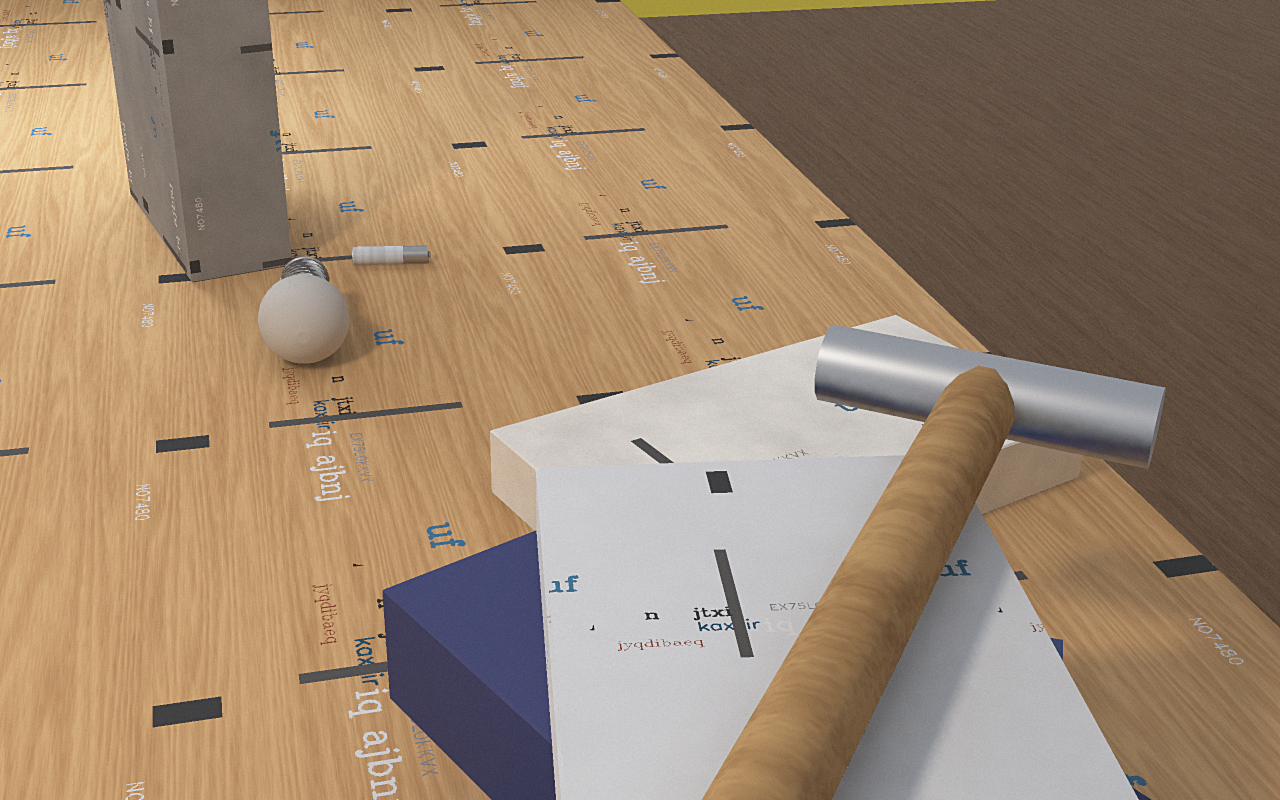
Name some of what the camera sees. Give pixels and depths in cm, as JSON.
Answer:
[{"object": "battery", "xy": [390, 255], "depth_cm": 92.2}]

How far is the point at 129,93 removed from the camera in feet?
3.12

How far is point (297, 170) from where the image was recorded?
1071 mm

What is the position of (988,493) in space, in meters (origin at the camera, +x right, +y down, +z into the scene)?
(0.152, 0.041, 0.685)

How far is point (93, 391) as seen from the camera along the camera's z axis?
779 millimetres

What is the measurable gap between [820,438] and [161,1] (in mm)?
424

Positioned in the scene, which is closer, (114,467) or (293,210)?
(114,467)

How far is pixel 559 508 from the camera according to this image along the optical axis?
1.568 ft

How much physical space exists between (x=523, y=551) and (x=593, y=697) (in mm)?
111

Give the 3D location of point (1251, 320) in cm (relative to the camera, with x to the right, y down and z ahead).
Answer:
(121.7, -15.8, 313.0)

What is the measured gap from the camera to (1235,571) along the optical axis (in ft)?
7.64

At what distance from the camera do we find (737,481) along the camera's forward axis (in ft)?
1.62

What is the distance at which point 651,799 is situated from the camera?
365mm

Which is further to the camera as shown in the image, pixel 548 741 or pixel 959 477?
pixel 959 477

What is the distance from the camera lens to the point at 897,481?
0.45 metres

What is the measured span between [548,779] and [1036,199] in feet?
11.43

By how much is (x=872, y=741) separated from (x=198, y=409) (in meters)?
0.47

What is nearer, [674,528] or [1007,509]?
[674,528]
